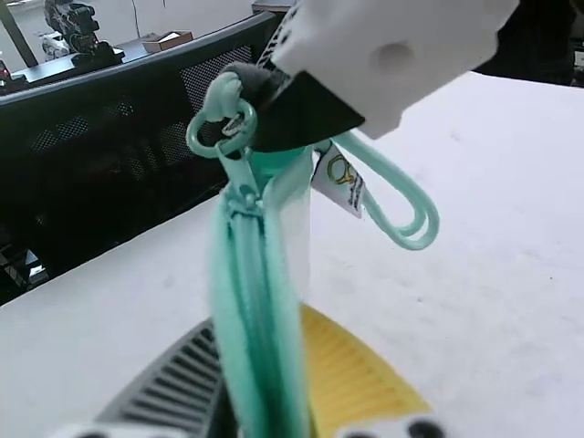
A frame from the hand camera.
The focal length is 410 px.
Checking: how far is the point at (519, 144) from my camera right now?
49.3 cm
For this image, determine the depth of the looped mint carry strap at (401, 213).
43.6 cm
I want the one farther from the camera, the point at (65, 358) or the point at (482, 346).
the point at (65, 358)
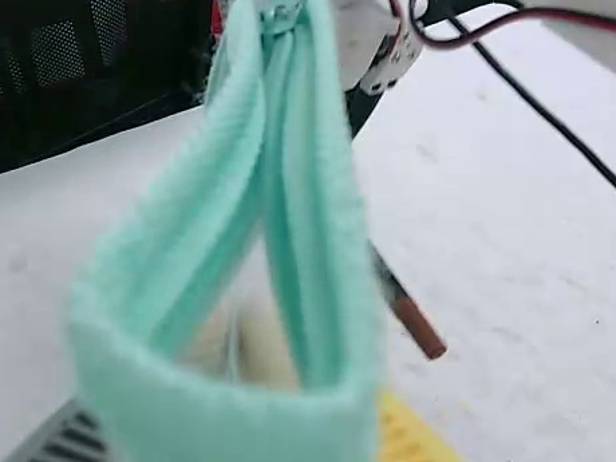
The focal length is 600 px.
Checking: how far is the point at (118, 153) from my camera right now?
48.4 cm
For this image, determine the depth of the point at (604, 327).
34.1 cm
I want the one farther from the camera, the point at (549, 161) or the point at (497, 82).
the point at (497, 82)
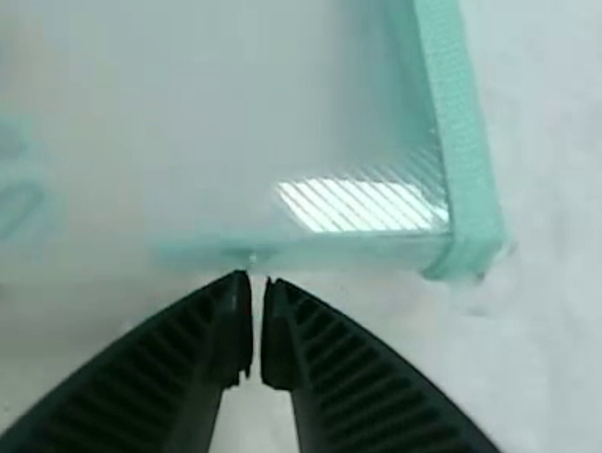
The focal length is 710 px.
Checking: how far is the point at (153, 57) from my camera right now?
16.2 cm
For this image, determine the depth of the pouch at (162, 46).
16.2 cm
